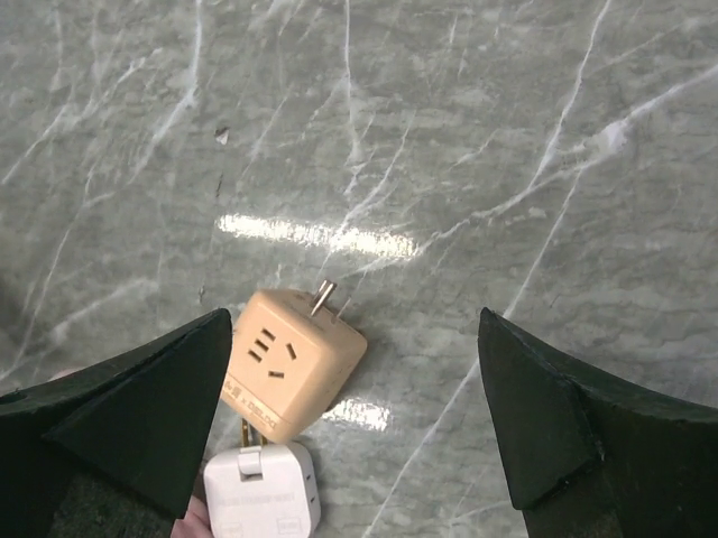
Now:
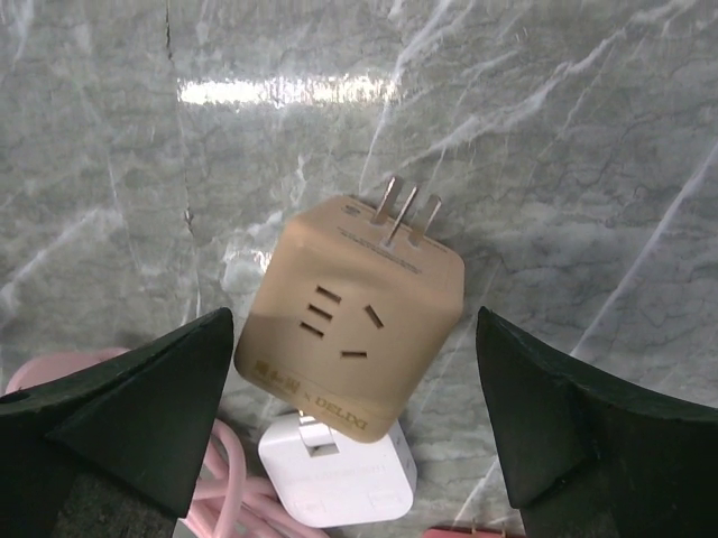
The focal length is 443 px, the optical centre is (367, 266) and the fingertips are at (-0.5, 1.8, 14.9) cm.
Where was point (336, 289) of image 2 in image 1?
[273, 331]
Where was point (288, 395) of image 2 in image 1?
[233, 399]
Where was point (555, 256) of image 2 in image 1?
[428, 348]
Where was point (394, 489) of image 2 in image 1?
[298, 518]
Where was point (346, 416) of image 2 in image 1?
[264, 417]
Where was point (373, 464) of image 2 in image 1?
[285, 492]
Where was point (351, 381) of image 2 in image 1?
[272, 393]
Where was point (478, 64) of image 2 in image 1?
[389, 226]
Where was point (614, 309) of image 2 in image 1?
[464, 391]
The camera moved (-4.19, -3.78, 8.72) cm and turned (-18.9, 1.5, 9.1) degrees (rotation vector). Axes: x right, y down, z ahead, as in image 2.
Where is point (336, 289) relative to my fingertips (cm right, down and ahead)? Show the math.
In image 1: (273, 331)
Lens distortion: small
With the camera's turn undone = (273, 331) rotated by (18.9, -1.5, -9.1) degrees = (261, 199)
Disparity in y = 199 - 289 = -90 px
Pixels from centre = 199 - 266 = -67 px
Depth = (focal length * move down - pixels from centre * move ahead) / disparity = (443 * (-3.78) - (-67) * 8.72) / (-90) = (-1674.54 - (-584.24)) / (-90) = -1090.3 / (-90) = 12.1 cm
Right of the camera = (x - centre x) * depth / focal length = (336 - 367) * 12.1 / 443 = -0.8 cm
Down from the camera = (y - centre y) * depth / focal length = (289 - 266) * 12.1 / 443 = 0.6 cm
From the fingertips = (right, down, depth) - fingertips = (-0.8, 0.6, 12.1) - (-0.5, 1.8, 14.9) = (-0.3, -1.2, -2.8) cm
If I closed now, would that point be between the fingertips? no
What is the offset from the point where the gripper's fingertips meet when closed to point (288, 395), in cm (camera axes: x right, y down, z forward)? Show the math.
In image 1: (233, 399)
Lens distortion: small
With the camera's turn undone = (233, 399) rotated by (18.9, -1.5, -9.1) degrees = (238, 269)
Disparity in y = 269 - 395 = -126 px
Pixels from centre = 269 - 266 = 3 px
Depth = (focal length * move down - pixels from centre * move ahead) / disparity = (443 * (-3.78) - 3 * 8.72) / (-126) = (-1674.54 - 26.16) / (-126) = -1700.7 / (-126) = 13.5 cm
Right of the camera = (x - centre x) * depth / focal length = (288 - 367) * 13.5 / 443 = -2.4 cm
Down from the camera = (y - centre y) * depth / focal length = (395 - 266) * 13.5 / 443 = 3.9 cm
From the fingertips = (right, down, depth) - fingertips = (-2.4, 3.9, 13.5) - (-0.5, 1.8, 14.9) = (-1.9, 2.1, -1.4) cm
If I closed now, would that point be between the fingertips? maybe
